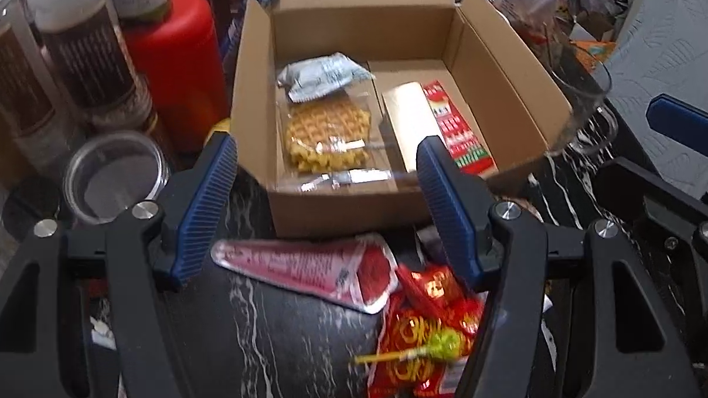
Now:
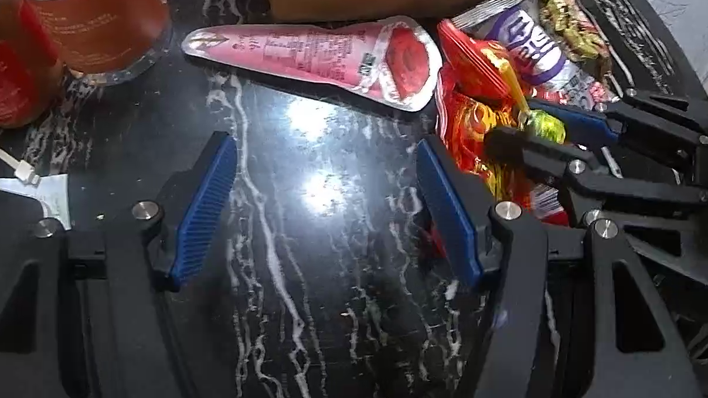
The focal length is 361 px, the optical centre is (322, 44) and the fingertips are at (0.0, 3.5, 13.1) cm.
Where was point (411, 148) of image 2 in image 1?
[369, 334]
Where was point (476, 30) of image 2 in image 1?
[432, 247]
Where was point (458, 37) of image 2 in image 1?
[406, 273]
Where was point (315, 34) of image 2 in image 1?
[306, 253]
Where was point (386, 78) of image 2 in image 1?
[355, 288]
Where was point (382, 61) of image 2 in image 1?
[354, 274]
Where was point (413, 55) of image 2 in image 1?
[379, 268]
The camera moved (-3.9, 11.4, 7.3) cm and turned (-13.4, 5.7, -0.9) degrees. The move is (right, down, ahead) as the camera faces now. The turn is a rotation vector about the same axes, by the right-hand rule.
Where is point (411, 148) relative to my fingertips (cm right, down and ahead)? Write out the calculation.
In image 1: (369, 334)
Lens distortion: too large to triangulate
Depth ≈ 18.7 cm
Right of the camera ≈ 4.9 cm
Down from the camera ≈ 5.6 cm
Offset = (right, down, depth) − fingertips = (4.9, 5.6, 18.7) − (0.0, 3.5, 13.1) = (4.9, 2.1, 5.6) cm
Between the fingers? no
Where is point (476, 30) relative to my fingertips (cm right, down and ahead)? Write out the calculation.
In image 1: (432, 247)
Lens distortion: too large to triangulate
Depth ≈ 22.5 cm
Right of the camera ≈ 10.3 cm
Down from the camera ≈ -1.0 cm
Offset = (right, down, depth) − fingertips = (10.3, -1.0, 22.5) − (0.0, 3.5, 13.1) = (10.3, -4.5, 9.4) cm
Between the fingers? no
